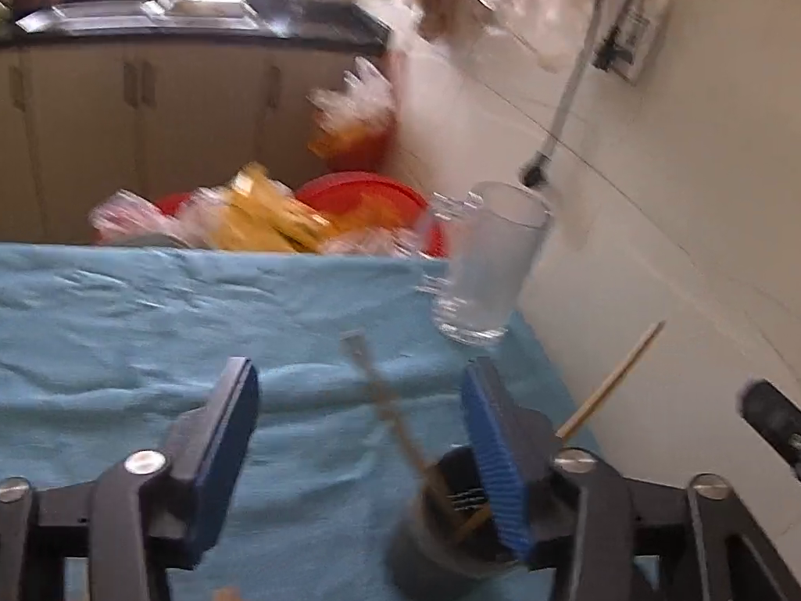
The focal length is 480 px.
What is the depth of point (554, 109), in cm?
64.4
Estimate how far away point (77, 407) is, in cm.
32.4
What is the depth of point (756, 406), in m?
0.141
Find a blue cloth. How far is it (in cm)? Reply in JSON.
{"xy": [41, 363], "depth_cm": 34.6}
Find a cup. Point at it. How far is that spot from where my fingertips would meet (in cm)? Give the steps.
Where the fingertips would meet: pixel (360, 369), depth ≈ 13.1 cm
Cup: pixel (502, 222), depth ≈ 41.3 cm
Forward = object depth − fingertip depth = 41.3 − 13.1 = 28.2 cm
Right of the fingertips ≈ 12.4 cm
Down from the fingertips ≈ -5.4 cm
Distance = √(forward² + right² + down²) = √(28.2² + 12.4² + (-5.4)²) = 31.3 cm
